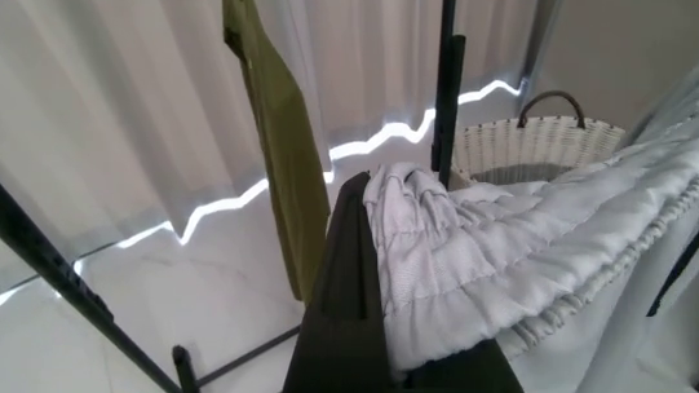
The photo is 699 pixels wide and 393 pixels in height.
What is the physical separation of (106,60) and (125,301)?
0.710 metres

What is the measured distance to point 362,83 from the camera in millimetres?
1534

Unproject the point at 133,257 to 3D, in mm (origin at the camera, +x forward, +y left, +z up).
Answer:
(1388, 726, -208)

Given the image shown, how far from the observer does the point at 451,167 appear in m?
0.925

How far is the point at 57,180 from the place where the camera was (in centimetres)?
118.1

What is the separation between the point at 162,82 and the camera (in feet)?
3.864

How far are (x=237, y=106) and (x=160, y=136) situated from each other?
253mm

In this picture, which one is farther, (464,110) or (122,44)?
(464,110)

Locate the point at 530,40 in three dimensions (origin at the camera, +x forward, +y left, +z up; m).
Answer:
(1.806, -0.770, 0.662)

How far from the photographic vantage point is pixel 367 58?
147.9 cm

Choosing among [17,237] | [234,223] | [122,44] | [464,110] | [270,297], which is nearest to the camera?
[17,237]

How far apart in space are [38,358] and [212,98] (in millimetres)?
895

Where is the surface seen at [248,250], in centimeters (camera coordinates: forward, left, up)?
(138.1, 33.3, -17.9)

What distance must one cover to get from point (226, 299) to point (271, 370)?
0.275 meters

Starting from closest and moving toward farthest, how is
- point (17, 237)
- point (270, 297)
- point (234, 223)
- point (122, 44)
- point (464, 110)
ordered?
point (17, 237) → point (122, 44) → point (270, 297) → point (234, 223) → point (464, 110)

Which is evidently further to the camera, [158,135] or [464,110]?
[464,110]

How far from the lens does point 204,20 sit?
44.55 inches

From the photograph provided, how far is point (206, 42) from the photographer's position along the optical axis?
117.9 cm

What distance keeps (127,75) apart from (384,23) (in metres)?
0.828

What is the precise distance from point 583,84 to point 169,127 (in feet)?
4.733

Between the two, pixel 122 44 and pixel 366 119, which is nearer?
pixel 122 44

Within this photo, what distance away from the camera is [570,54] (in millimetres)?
1556

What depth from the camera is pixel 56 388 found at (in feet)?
3.548
